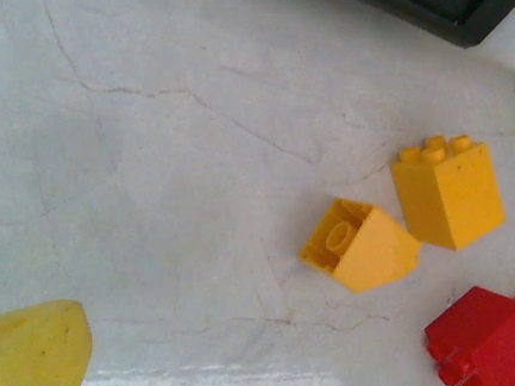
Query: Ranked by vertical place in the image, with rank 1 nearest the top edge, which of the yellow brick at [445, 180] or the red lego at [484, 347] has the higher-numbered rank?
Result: The red lego
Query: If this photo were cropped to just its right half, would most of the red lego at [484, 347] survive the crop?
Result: Yes
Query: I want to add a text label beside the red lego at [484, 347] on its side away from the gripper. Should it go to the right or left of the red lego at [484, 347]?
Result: Right
